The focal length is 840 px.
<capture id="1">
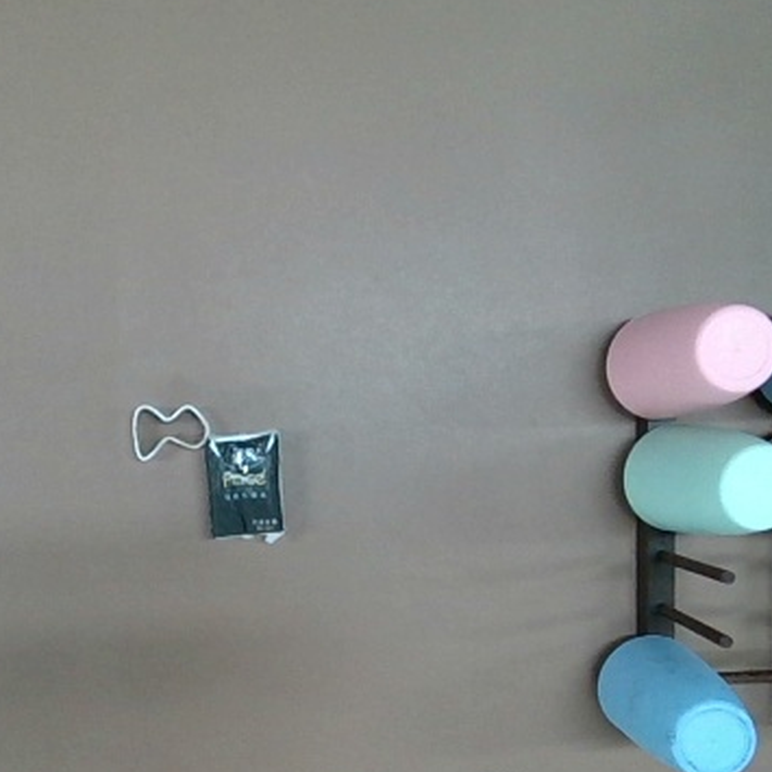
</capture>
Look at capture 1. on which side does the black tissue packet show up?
Left.
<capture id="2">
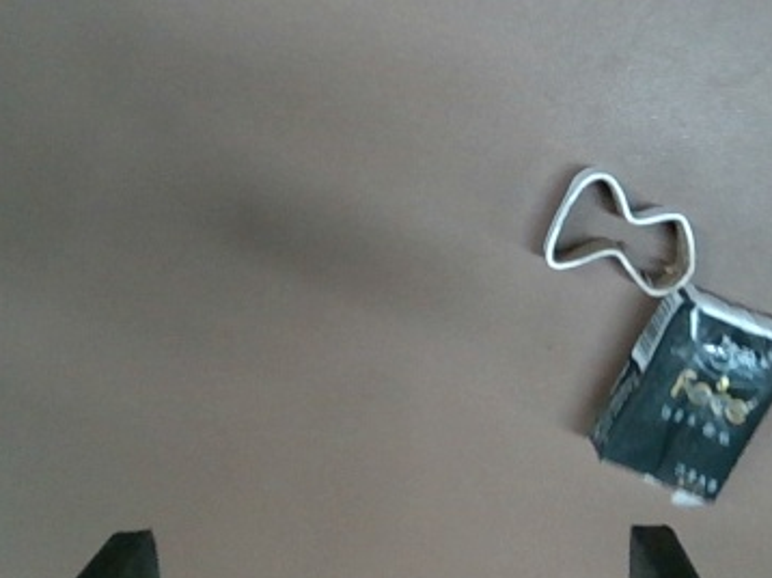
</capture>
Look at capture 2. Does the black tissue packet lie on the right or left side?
Right.
